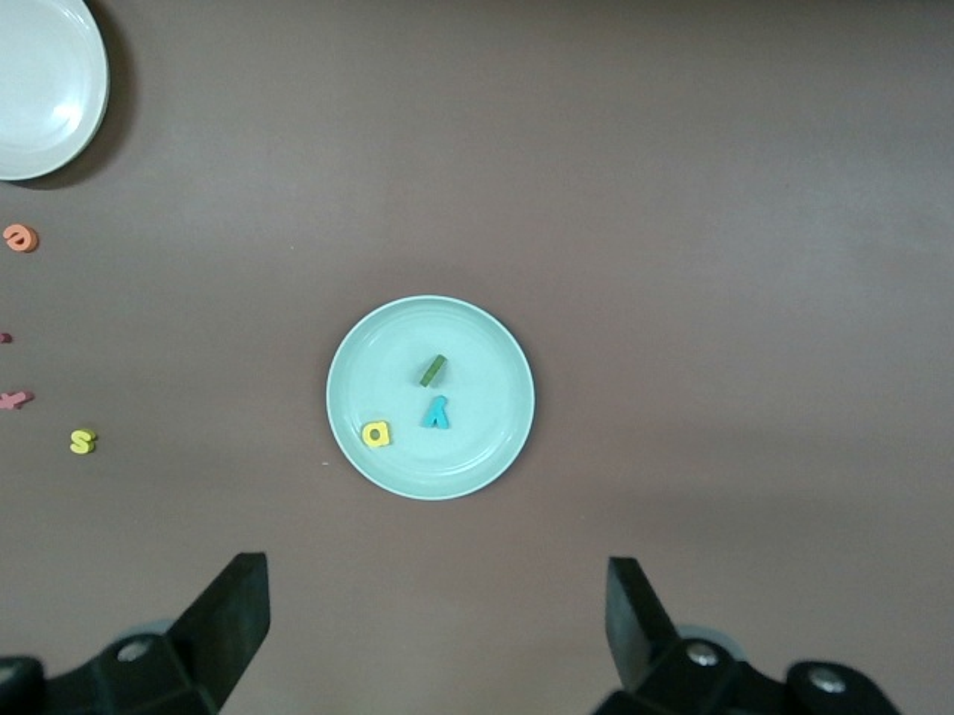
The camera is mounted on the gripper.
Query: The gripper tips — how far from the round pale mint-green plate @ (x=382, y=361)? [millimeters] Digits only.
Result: 413
